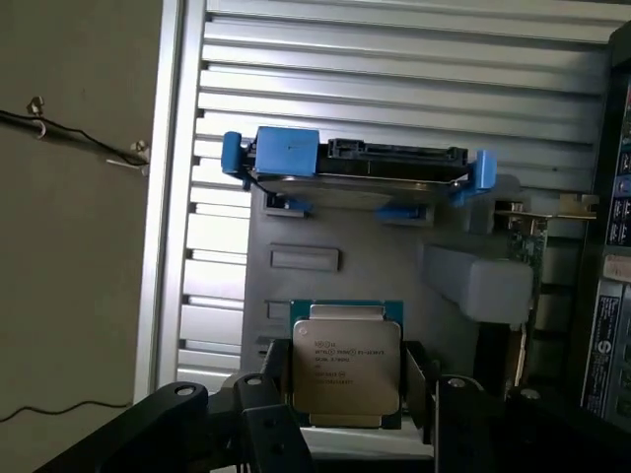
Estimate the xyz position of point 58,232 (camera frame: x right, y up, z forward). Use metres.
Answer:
(-0.779, 0.027, 1.168)

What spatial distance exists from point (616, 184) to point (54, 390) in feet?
4.798

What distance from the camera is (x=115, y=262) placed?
3.798 ft

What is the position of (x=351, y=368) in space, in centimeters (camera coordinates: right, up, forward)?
(1.3, -4.5, 13.7)

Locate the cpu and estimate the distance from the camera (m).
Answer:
[344, 369], 0.137 m

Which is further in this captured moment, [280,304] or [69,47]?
[69,47]

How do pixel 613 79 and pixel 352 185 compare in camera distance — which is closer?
pixel 352 185

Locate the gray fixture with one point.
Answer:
(296, 223)

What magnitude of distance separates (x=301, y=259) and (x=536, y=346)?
0.209 m

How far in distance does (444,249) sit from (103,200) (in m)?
1.159

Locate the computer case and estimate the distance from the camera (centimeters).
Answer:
(615,297), 29.5 centimeters

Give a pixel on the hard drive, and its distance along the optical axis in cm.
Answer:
(354, 168), 16.6 cm

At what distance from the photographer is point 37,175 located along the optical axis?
1.167 m

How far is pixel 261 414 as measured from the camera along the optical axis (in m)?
0.084

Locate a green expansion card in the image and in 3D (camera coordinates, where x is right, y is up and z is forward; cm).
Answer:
(533,246), at (13.7, -0.4, 24.1)

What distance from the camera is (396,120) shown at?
31.9cm

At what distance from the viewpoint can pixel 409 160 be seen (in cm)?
16.5

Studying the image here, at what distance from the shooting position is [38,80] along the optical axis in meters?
1.171

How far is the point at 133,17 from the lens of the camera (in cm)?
114.2

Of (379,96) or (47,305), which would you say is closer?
(379,96)

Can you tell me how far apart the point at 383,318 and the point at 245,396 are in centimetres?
6.3

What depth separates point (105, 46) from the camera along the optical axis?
1.151 meters
